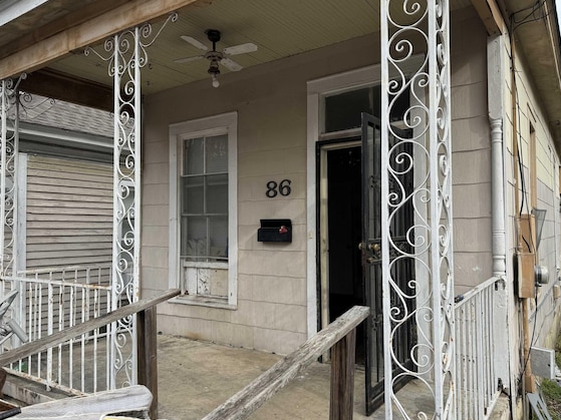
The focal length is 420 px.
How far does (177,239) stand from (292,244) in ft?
4.87

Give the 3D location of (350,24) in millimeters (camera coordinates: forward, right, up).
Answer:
(3299, 548, 1448)

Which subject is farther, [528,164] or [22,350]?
[528,164]

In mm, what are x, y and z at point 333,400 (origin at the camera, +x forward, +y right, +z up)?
(1635, 205, -737)

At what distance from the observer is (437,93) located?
1873 millimetres

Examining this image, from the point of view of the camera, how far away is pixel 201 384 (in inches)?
126

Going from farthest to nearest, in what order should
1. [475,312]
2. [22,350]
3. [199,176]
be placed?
[199,176], [475,312], [22,350]

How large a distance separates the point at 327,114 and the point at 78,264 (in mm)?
4245

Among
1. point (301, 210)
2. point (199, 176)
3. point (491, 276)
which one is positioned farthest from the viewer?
point (199, 176)

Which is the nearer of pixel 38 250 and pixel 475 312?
pixel 475 312

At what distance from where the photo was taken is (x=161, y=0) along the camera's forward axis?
2.58 meters

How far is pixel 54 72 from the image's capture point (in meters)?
4.26

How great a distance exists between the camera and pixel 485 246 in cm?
284

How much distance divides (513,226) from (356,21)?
1921 millimetres

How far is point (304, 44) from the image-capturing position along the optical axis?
12.0ft

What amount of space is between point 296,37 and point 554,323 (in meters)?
5.11

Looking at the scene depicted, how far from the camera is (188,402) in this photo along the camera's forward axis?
289 centimetres

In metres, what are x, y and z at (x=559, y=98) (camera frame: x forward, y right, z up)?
(5.20, 3.43, 1.37)

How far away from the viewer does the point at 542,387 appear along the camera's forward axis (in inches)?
154

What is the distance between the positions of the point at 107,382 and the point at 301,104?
2685mm

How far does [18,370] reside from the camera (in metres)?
3.48

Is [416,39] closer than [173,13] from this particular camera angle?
No

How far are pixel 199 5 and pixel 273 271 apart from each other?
2.35 meters
